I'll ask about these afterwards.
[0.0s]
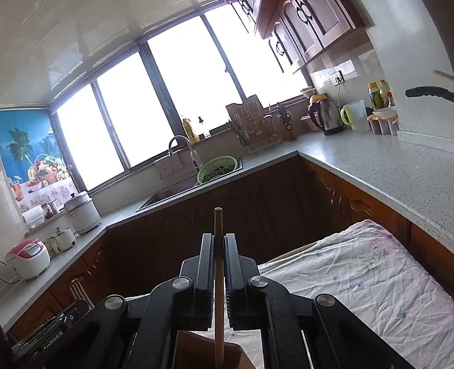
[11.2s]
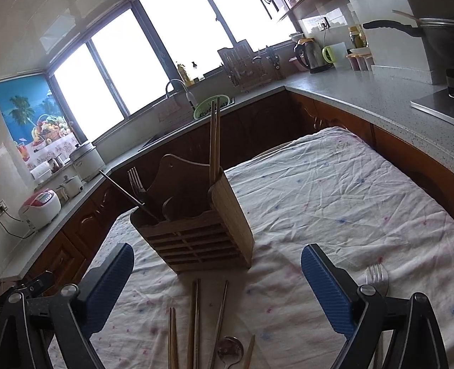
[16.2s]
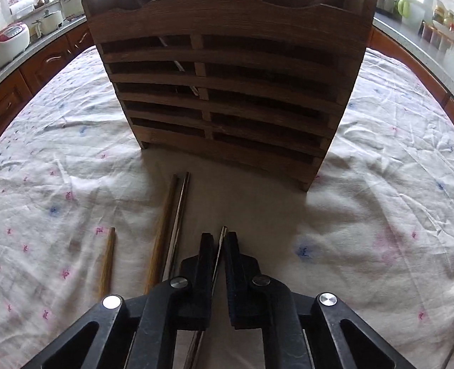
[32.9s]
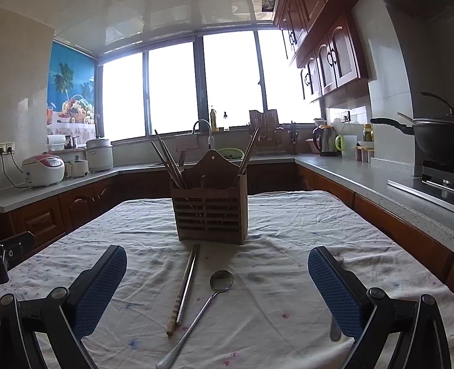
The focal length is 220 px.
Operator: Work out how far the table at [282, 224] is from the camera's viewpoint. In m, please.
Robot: 0.51 metres
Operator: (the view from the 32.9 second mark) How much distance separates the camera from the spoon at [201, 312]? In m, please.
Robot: 0.24 metres
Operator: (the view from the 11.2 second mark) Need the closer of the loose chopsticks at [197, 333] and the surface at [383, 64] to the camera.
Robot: the loose chopsticks at [197, 333]
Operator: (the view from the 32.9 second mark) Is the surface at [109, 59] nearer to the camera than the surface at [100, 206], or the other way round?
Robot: the surface at [100, 206]
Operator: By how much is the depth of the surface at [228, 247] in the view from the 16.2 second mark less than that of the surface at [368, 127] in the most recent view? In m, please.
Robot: 1.12 metres
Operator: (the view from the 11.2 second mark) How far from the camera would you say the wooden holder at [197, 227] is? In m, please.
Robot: 0.29 metres
